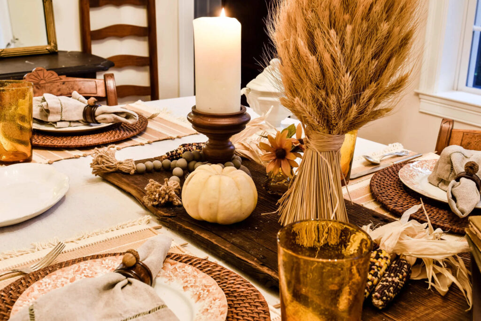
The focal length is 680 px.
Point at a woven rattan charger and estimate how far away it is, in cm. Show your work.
Pixel: (90, 137)
Edge pixels: (32, 144), (145, 127)
Apparent size = √((145 − 32)² + (144 − 127)²) = 114 px
Physical size ≈ 26.2 cm
Distance = focal length × physical size / apparent size = 680 × 26.2 / 114 = 156.3 cm
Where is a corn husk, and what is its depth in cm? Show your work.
Pixel: (426, 251)
Edge pixels: (368, 224), (472, 287)
Apparent size = √((472 − 368)² + (287 − 224)²) = 122 px
Physical size ≈ 18.2 cm
Distance = focal length × physical size / apparent size = 680 × 18.2 / 122 = 101.4 cm
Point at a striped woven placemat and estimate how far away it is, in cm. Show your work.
Pixel: (146, 137)
Edge pixels: (32, 160), (185, 119)
Apparent size = √((185 − 32)² + (160 − 119)²) = 158 px
Physical size ≈ 38.5 cm
Distance = focal length × physical size / apparent size = 680 × 38.5 / 158 = 165.7 cm
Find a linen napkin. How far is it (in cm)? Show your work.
Pixel: (75, 111)
Edge pixels: (33, 106), (138, 117)
Apparent size = √((138 − 33)² + (117 − 106)²) = 106 px
Physical size ≈ 24.3 cm
Distance = focal length × physical size / apparent size = 680 × 24.3 / 106 = 155.9 cm
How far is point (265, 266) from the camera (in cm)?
103.9
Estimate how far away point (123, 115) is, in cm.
163.3
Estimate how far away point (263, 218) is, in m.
1.175
